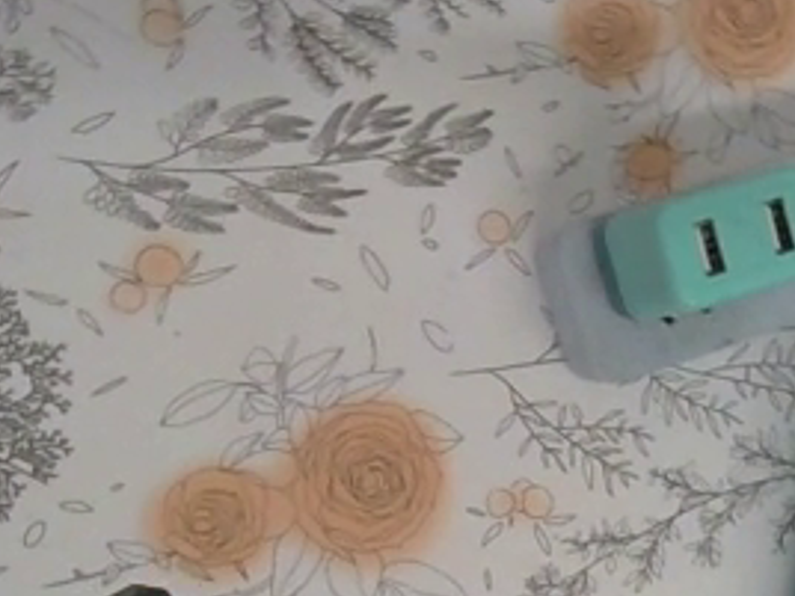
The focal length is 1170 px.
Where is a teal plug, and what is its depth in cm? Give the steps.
Position in the image: (716, 244)
Edge pixels: (698, 190), (730, 301)
Size in pixels = √((730 − 698)² + (301 − 190)²) = 116 px
Actual size ≈ 2.6 cm
Distance = focal length × actual size ÷ size in pixels = 1170 × 2.6 ÷ 116 = 26.2 cm
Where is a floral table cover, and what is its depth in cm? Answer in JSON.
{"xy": [114, 235], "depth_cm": 29.7}
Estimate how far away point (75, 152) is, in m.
0.293
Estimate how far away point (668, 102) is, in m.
0.332
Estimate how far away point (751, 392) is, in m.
0.346
